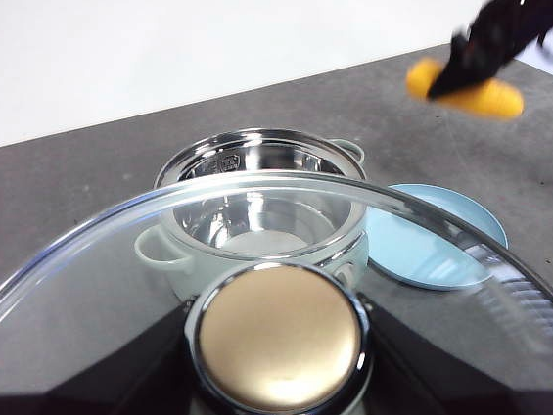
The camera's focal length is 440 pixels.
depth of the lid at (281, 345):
0.090 metres
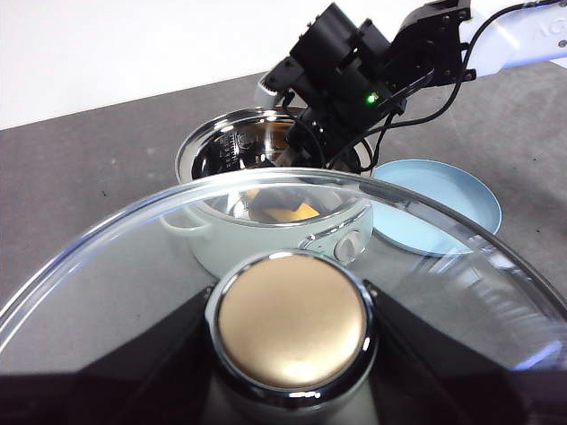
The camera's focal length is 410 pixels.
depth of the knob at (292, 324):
0.092 metres
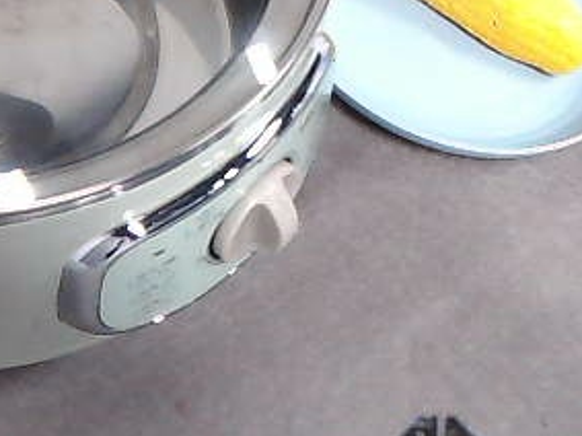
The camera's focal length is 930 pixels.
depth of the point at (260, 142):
0.285 metres
